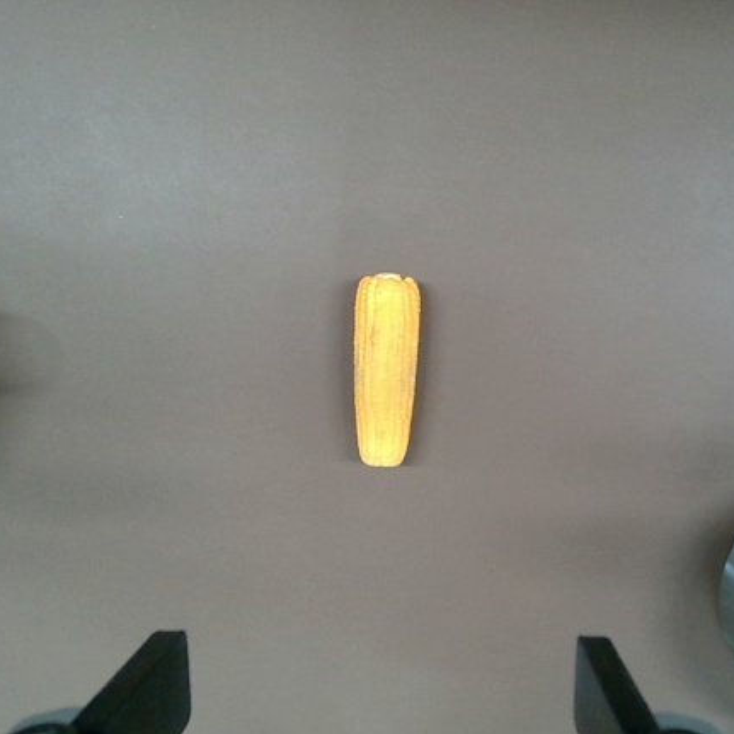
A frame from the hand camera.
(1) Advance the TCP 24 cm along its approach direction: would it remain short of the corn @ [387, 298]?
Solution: Yes
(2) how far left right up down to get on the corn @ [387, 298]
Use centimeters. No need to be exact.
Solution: Left by 2 cm, up by 11 cm
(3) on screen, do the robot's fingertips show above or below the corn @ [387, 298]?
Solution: Below
